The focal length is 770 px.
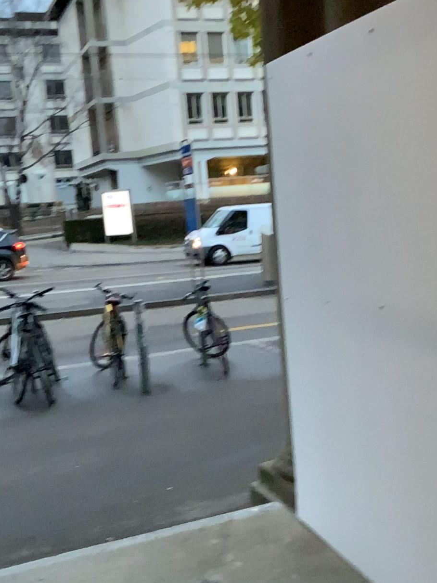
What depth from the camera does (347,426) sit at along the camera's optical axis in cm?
312

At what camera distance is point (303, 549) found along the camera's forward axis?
3253mm

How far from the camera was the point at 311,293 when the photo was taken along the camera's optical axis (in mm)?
3305

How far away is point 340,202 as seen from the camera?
118 inches

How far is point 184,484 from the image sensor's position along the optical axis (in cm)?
471

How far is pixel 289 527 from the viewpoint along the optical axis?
11.4 feet

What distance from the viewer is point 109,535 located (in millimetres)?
4209

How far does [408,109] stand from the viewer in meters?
2.46

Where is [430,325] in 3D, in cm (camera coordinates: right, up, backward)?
(69, -11, -249)

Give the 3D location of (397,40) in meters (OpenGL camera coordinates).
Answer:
(0.58, 0.81, -2.49)

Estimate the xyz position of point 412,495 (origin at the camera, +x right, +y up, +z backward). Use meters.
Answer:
(0.69, -0.72, -2.68)

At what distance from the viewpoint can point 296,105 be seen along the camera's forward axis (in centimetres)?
322
